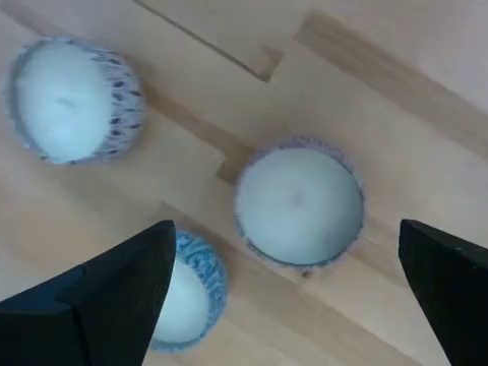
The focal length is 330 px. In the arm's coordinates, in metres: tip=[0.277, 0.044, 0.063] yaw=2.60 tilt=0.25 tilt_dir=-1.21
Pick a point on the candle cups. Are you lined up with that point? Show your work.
Candle cups: pixel (298, 201)
Spot straight below the gripper: (305, 203)
Offset right in the image ≈ -0.003 m
Offset up in the image ≈ 0.002 m
Image right, in the arm's axes = (cos(yaw), sin(yaw)) = (cos(2.60), sin(2.60)) = (-0.857, 0.516)
Image up, in the arm's axes = (-sin(yaw), cos(yaw)) = (-0.516, -0.857)
Move = offset right × image right + offset up × image up = -0.003 × (-0.857, 0.516) + 0.002 × (-0.516, -0.857) = (0.002, -0.003) m
New position = tip + move = (0.277, 0.044) + (0.002, -0.003) = (0.279, 0.041) m
Distance to move = √(0.002² + (-0.003)²) = 0.004 m
Lined up (within 0.02 m)? 0.004 < 0.02, so yes
